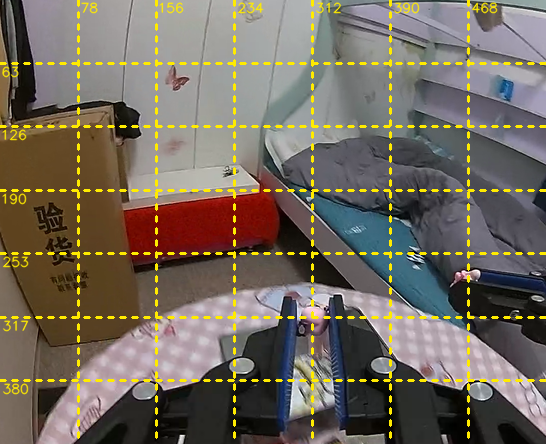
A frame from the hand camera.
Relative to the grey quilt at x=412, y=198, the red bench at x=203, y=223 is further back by 276 mm.
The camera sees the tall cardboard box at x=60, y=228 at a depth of 837 mm.
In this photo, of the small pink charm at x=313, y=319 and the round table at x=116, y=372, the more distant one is the round table.
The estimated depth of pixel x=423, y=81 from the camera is 1904 mm.
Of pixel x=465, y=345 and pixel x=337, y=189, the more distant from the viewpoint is pixel x=337, y=189.
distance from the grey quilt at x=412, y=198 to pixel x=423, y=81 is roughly 1272 mm
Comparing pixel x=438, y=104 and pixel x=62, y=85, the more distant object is pixel x=438, y=104.
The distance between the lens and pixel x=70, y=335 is 1005 mm.
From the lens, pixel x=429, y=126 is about 2000 mm away.
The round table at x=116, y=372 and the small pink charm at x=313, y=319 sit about 268 mm from each other.
